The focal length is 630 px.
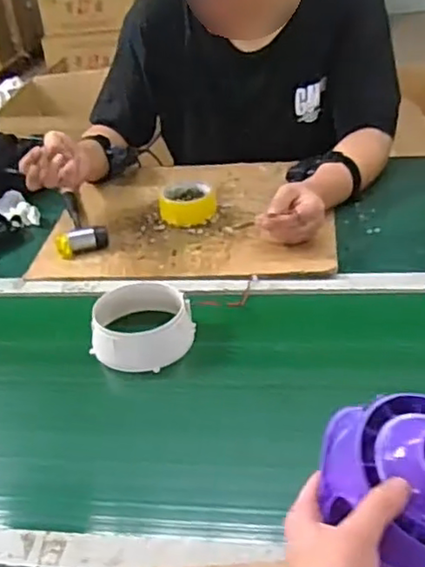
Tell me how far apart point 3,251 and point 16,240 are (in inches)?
1.39

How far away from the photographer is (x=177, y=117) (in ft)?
4.068

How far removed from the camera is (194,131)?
1.244m

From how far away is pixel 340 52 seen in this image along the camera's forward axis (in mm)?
1081

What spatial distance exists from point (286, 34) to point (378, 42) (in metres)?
0.152

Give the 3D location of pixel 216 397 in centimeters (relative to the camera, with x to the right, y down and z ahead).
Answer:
(0.5, 15.3, 81.4)

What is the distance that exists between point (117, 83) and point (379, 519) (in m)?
1.017

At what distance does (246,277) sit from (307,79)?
0.417 m

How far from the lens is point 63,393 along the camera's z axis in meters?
0.805

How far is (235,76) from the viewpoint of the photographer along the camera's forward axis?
118.5 centimetres

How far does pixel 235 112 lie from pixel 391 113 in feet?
0.901

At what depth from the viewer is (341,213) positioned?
3.393 feet

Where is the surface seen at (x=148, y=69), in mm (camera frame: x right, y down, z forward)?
(-121, -384, 1213)

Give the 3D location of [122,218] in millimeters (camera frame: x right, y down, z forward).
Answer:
(-152, -104, 1072)

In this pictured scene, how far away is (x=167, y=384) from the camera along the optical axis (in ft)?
2.630

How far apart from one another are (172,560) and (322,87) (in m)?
0.848

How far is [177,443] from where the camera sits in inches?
31.47

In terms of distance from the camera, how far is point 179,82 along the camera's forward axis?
1.215 meters
